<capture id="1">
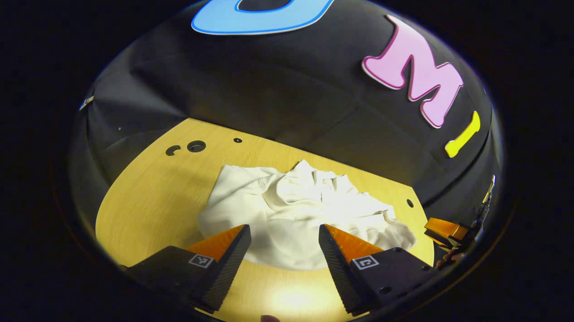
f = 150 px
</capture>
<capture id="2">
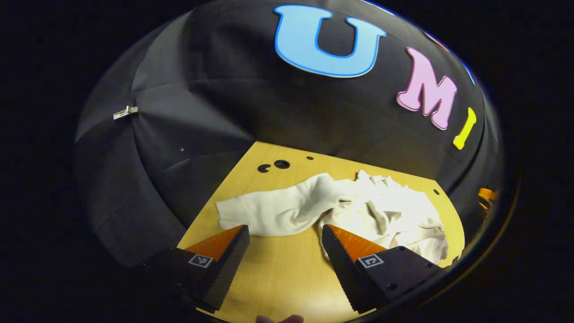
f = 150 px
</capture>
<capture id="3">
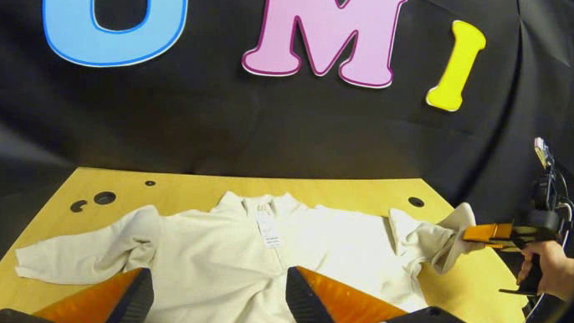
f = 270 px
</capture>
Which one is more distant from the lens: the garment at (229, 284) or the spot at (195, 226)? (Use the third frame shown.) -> spot at (195, 226)
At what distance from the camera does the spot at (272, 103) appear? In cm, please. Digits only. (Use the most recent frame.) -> 55.4
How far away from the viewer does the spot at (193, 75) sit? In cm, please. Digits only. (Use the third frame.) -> 46.7
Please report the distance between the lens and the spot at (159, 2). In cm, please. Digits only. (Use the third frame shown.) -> 34.6
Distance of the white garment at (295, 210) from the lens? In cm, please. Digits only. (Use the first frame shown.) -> 29.0
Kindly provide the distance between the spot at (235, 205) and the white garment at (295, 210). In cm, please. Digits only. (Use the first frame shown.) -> 12.5
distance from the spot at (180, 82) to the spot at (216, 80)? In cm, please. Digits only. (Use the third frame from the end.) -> 13.7
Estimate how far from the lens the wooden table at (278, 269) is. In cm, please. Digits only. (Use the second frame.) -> 19.1
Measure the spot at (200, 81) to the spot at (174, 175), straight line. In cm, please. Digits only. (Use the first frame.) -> 28.4
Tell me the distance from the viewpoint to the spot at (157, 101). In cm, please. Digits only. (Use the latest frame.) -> 49.2
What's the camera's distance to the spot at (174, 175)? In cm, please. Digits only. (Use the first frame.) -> 26.0
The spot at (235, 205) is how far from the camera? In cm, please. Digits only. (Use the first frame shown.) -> 23.9
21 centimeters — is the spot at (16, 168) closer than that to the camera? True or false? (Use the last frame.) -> False
